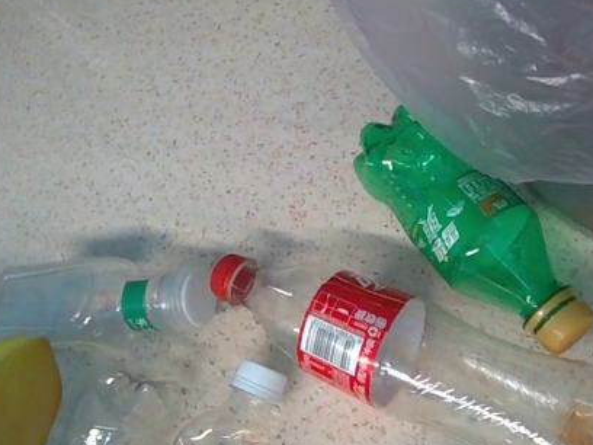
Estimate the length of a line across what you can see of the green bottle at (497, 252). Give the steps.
Physical size ≈ 16.4 cm
Edge pixels: (364, 127), (584, 334)
Size in pixels = √((584 - 364)² + (334 - 127)²) = 302 px
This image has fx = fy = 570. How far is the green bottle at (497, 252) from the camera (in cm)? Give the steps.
Distance = focal length × physical size / size in pixels = 570 × 16.4 / 302 = 31.0 cm
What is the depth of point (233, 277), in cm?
34.8
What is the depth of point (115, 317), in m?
0.37
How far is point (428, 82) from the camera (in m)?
0.14
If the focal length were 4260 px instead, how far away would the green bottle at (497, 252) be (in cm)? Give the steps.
Distance = focal length × physical size / size in pixels = 4260 × 16.4 / 302 = 231.3 cm
